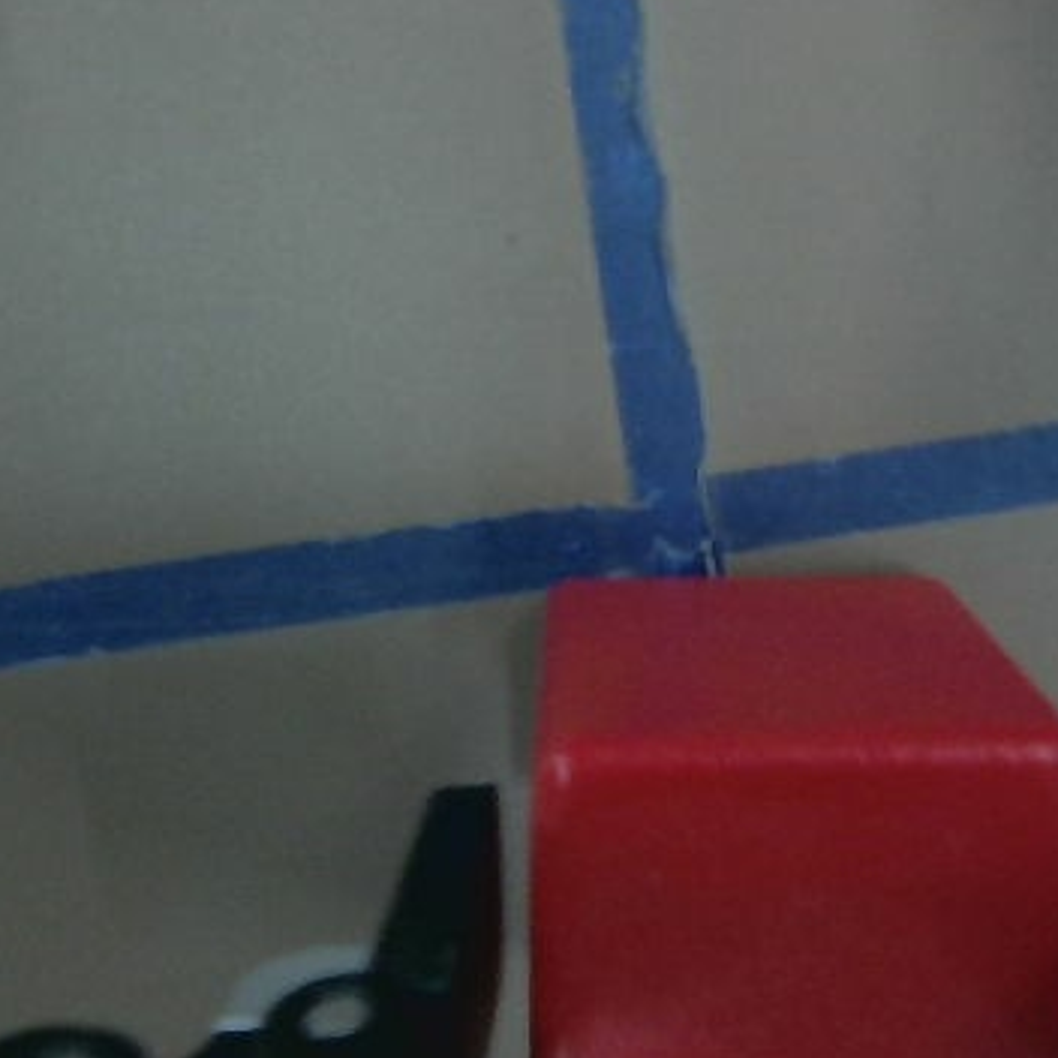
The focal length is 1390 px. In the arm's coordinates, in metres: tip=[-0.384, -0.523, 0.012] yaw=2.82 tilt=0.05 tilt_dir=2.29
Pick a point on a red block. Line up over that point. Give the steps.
Red block: pixel (813, 801)
Where the gripper would land: (759, 852)
Offset right in the picture ~ 0.000 m
Offset up in the picture ~ 0.024 m
Picture right, in the arm's axes = (cos(yaw), sin(yaw)) = (cos(2.82), sin(2.82)) = (-0.949, 0.316)
Picture up, in the arm's axes = (-sin(yaw), cos(yaw)) = (-0.316, -0.949)
Move = offset right * picture right + offset up * picture up = 0.000 * (-0.949, 0.316) + 0.024 * (-0.316, -0.949) = (-0.008, -0.023) m
New position = tip + move = (-0.384, -0.523) + (-0.008, -0.023) = (-0.392, -0.546) m
Distance to move = sqrt((-0.008)**2 + (-0.023)**2) = 0.024 m
Lined up already (within 0.02 m)? 0.024 >= 0.02, so no
